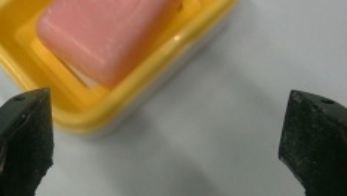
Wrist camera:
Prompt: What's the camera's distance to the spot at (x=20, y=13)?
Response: Approximately 17.8 cm.

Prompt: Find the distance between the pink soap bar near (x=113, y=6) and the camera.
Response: Approximately 16.1 cm.

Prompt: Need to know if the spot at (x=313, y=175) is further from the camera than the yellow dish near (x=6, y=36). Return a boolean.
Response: False

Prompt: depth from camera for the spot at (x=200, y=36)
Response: Approximately 17.1 cm.

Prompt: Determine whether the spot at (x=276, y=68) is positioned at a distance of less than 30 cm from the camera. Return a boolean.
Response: True

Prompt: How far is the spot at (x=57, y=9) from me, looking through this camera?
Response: Approximately 16.0 cm.

